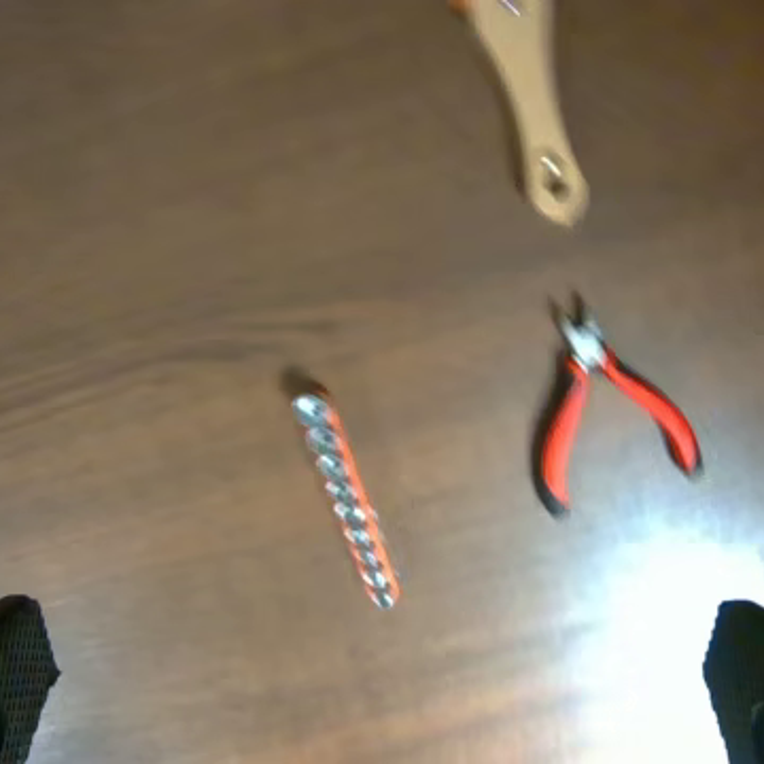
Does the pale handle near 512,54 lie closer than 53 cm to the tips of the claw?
yes
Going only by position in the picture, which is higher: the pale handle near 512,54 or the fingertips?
the pale handle near 512,54
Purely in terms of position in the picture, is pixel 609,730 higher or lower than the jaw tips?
lower
